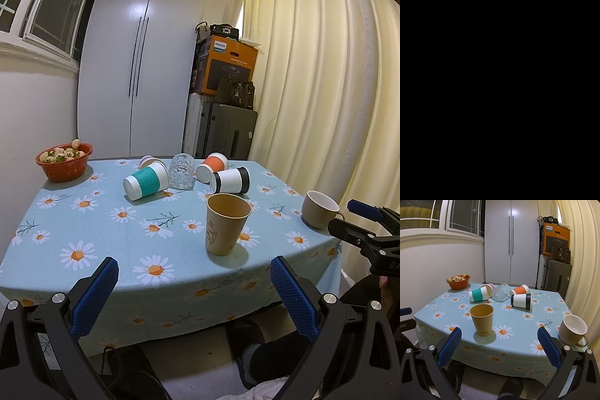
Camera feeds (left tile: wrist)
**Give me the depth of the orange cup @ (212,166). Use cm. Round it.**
About 53cm.

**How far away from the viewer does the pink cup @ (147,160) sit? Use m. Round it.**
About 0.45m.

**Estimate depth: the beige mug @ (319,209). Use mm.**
About 390mm.

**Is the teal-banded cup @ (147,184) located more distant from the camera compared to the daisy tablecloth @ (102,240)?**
Yes.

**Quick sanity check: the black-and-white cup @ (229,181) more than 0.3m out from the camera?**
Yes.

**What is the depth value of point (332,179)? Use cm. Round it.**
About 84cm.

